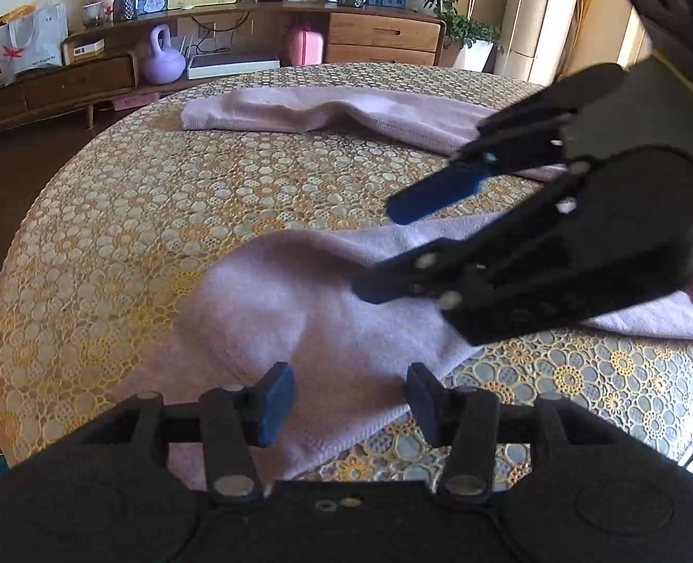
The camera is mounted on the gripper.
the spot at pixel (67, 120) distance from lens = 1436 mm
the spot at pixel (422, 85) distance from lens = 511 mm
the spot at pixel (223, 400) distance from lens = 96 mm
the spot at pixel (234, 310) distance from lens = 177 mm
